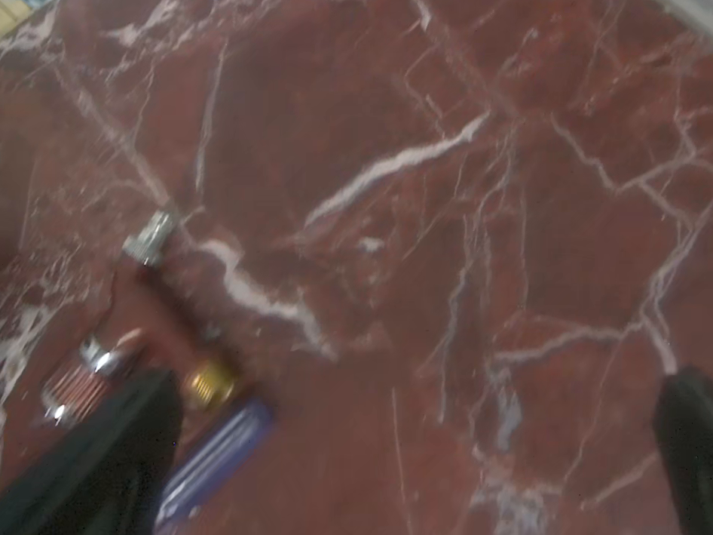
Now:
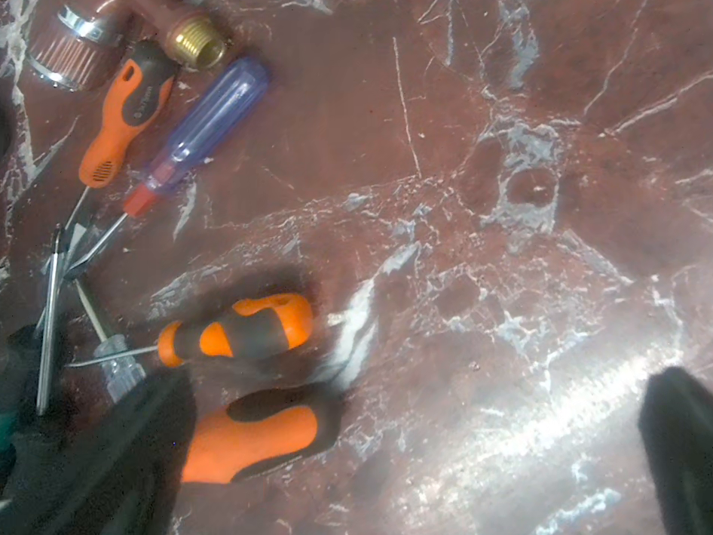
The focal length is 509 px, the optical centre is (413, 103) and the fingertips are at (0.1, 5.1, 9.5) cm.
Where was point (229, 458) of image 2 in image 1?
out of view
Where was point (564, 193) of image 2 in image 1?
out of view
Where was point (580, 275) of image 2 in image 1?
out of view
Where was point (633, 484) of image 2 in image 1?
out of view
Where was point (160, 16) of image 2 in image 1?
[179, 354]
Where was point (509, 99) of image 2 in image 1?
[496, 462]
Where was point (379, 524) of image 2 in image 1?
out of view
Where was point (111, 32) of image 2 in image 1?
[124, 364]
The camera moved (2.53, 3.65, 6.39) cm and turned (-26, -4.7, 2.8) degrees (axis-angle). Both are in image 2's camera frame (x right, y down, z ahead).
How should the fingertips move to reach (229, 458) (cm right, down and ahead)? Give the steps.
Same point in image 1: out of view, so can't triangulate
Estimated depth ≈ 22.1 cm
Right of the camera ≈ -8.0 cm
Down from the camera ≈ 14.4 cm
From the fingertips = (right, down, depth) - fingertips = (-8.0, 14.4, 22.1) - (0.1, 5.1, 9.5) = (-8.1, 9.3, 12.6) cm
Between the fingers? no
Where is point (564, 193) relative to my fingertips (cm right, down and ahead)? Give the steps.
Same point in image 1: out of view, so can't triangulate
Estimated depth ≈ 21.1 cm
Right of the camera ≈ 6.3 cm
Down from the camera ≈ 3.5 cm
From the fingertips = (right, down, depth) - fingertips = (6.3, 3.5, 21.1) - (0.1, 5.1, 9.5) = (6.2, -1.6, 11.6) cm
Between the fingers? no
